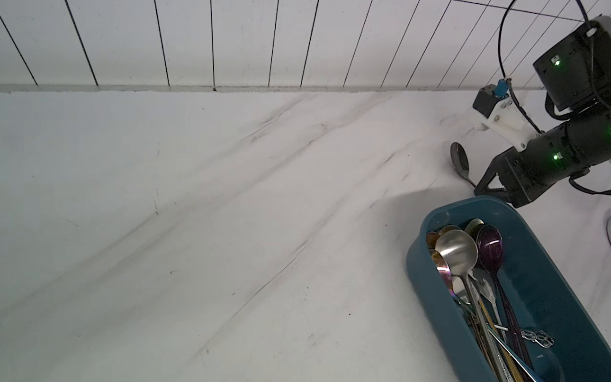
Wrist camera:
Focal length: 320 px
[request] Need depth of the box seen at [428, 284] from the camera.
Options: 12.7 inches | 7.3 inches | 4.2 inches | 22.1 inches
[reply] 12.7 inches
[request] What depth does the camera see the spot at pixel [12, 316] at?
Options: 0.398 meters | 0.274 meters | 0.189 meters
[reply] 0.274 meters
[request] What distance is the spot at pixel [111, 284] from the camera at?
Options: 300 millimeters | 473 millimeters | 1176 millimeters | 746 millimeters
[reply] 300 millimeters
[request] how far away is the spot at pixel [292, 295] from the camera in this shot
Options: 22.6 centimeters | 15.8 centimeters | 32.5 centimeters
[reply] 32.5 centimeters
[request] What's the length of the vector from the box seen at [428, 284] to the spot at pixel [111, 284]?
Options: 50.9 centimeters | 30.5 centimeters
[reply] 30.5 centimeters
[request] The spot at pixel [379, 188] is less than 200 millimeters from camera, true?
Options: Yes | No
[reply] No
